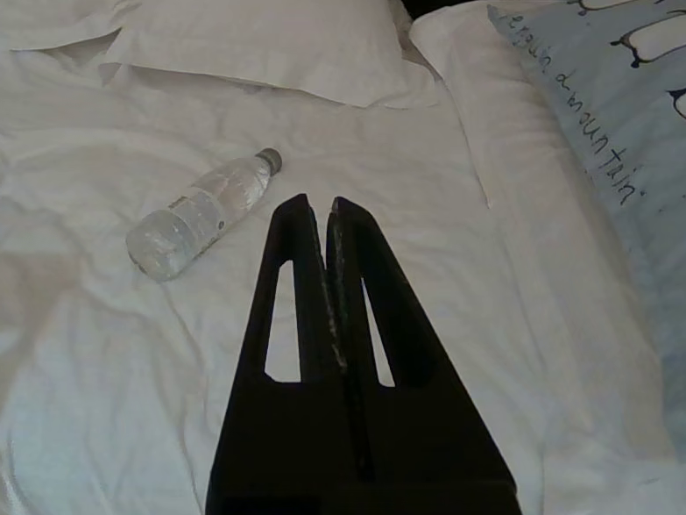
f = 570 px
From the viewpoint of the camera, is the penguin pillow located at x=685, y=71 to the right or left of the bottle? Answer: right
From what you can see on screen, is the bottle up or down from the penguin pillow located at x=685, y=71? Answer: down
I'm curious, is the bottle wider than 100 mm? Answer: no
